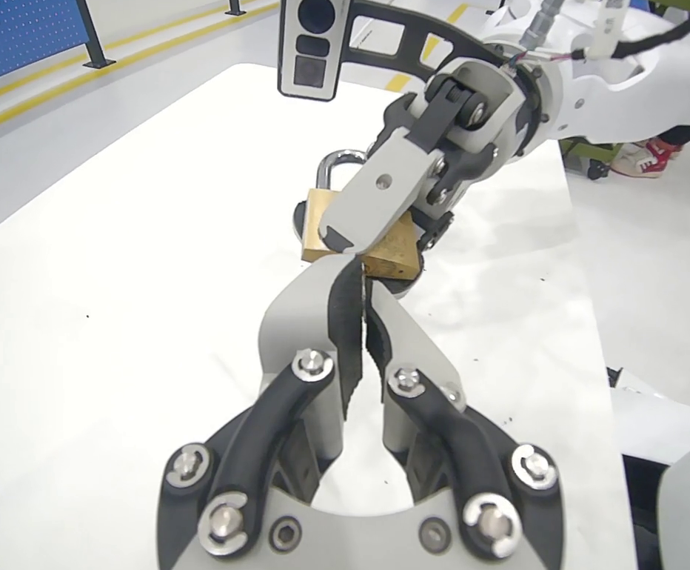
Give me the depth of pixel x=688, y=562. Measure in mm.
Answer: 246
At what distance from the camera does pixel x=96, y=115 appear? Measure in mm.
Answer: 1759
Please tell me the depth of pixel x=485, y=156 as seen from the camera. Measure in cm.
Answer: 14.1
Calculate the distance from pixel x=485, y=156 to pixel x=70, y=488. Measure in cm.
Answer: 29.6
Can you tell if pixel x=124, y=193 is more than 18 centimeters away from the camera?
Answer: Yes.
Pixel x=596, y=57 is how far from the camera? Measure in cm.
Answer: 14.2
